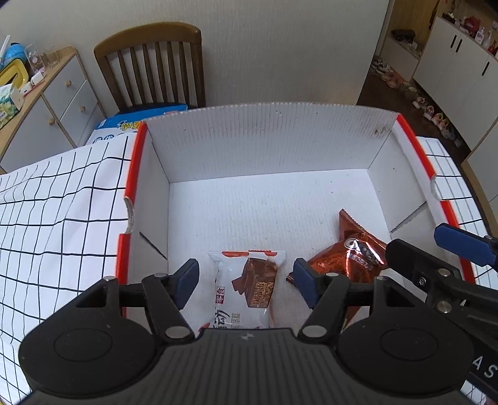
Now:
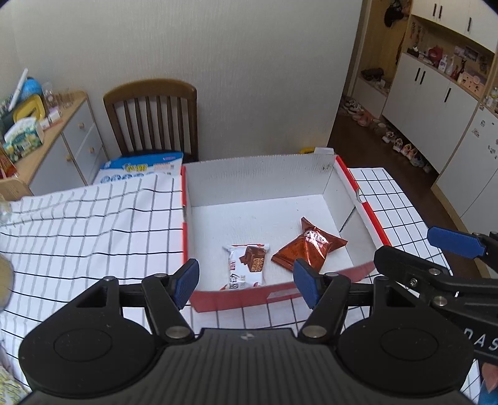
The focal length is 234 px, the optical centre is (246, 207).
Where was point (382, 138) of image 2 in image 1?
[412, 103]
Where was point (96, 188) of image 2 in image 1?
[60, 159]
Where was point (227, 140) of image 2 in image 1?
[241, 90]
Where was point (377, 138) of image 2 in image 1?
[407, 102]
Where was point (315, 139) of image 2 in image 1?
[344, 95]
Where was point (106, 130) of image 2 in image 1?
[101, 85]
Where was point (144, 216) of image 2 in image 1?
[106, 198]
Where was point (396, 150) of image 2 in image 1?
[427, 117]
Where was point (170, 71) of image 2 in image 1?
[170, 14]
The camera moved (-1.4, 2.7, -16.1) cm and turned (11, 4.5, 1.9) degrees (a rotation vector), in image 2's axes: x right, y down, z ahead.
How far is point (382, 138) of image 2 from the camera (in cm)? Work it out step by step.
Match in image 1: (412, 103)
Lens distortion: too large to triangulate
Depth ≈ 204.6 cm
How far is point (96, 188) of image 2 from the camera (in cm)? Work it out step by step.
Match in image 1: (60, 159)
Lens distortion: too large to triangulate
Depth ≈ 45.1 cm
